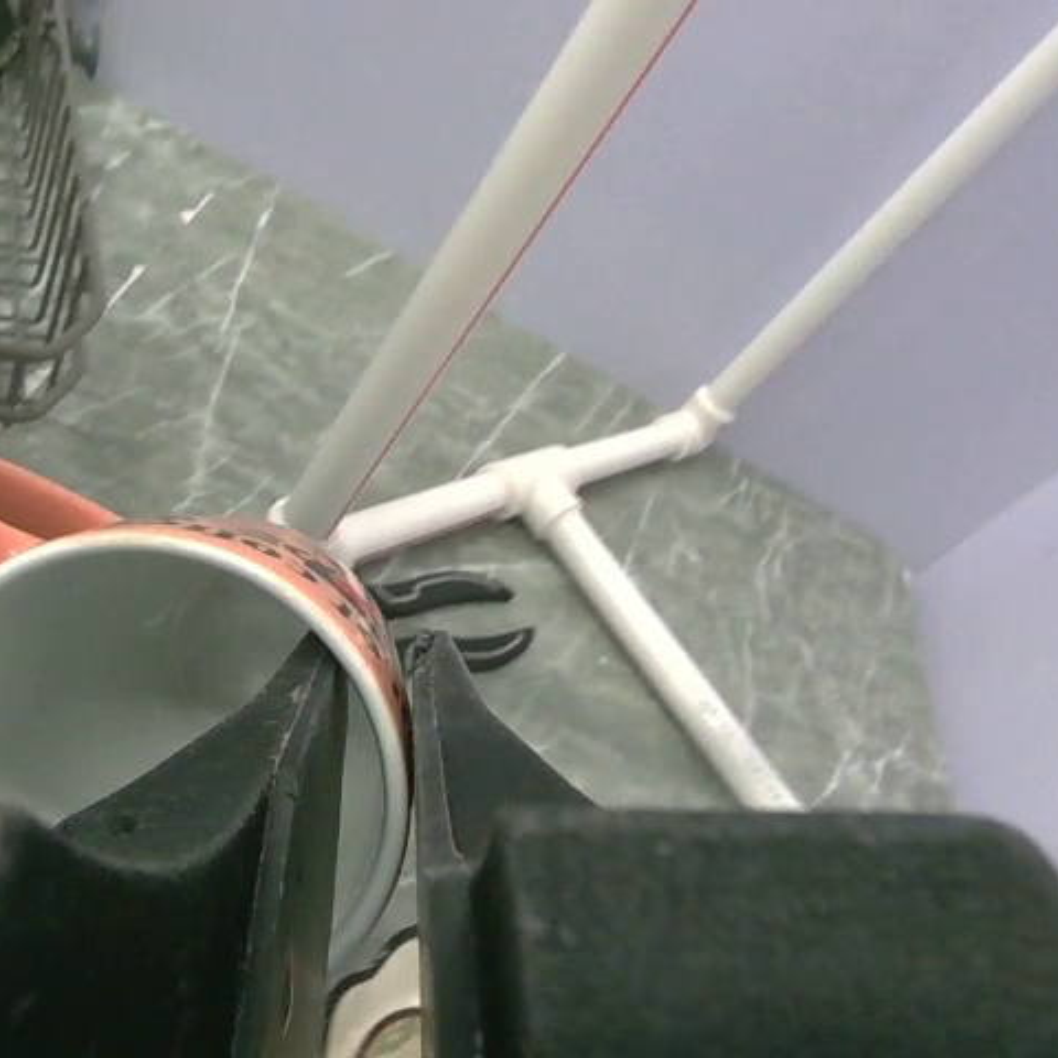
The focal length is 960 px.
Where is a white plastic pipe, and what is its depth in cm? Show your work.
Position in the image: (402, 358)
Endpoints: (449, 233), (509, 274)
Size in the image = sqrt((509 - 449)^2 + (274 - 233)^2) = 73 px
Physical size ≈ 2.4 cm
Distance = focal length * physical size / size in the image = 960 * 2.4 / 73 = 31.6 cm
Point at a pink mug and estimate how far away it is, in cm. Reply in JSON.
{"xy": [115, 629], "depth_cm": 14.4}
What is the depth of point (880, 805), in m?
0.58
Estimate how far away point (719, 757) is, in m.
0.51
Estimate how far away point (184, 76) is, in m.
0.65
